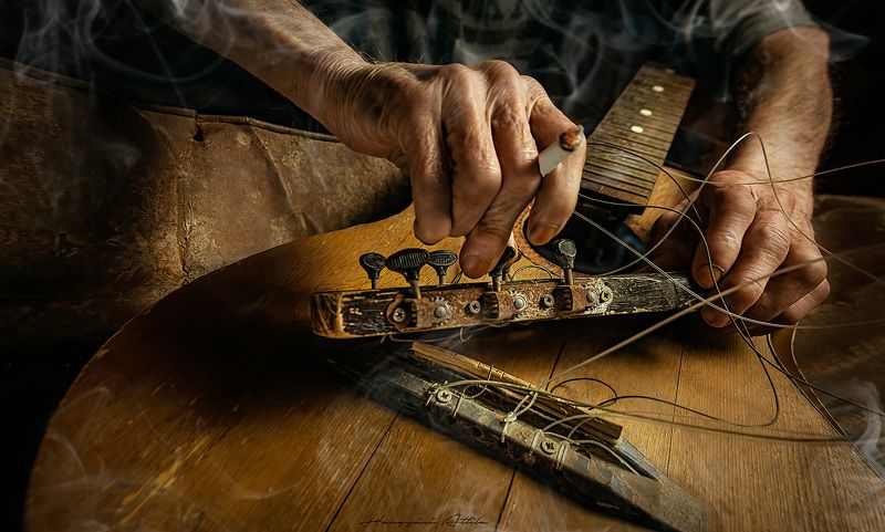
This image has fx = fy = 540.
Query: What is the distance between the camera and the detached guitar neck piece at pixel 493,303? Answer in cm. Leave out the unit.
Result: 25.5
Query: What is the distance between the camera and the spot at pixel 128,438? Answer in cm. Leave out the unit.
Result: 22.0
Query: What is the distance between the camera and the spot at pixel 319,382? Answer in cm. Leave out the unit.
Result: 25.5
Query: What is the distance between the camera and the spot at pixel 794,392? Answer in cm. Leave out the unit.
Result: 27.8
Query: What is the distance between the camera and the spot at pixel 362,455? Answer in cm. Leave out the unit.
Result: 23.1
